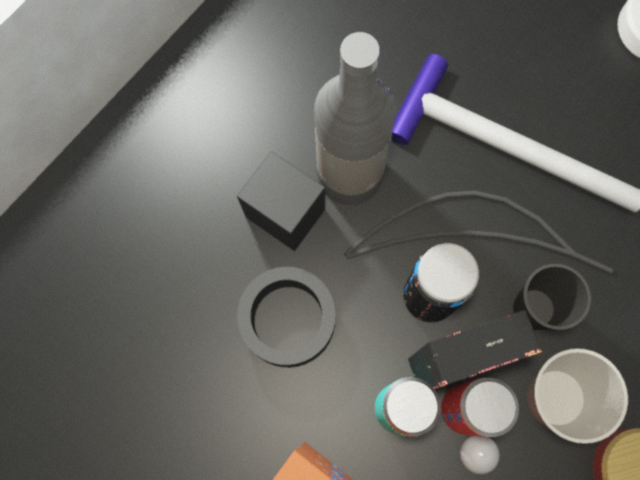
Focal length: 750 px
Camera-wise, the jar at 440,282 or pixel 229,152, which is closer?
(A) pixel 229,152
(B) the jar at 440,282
(B)
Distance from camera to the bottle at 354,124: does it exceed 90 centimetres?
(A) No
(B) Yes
(A)
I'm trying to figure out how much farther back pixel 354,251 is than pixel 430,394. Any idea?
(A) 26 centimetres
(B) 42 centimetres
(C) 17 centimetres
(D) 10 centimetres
(C)
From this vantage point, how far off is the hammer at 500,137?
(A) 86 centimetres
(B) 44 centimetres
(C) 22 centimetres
(A)
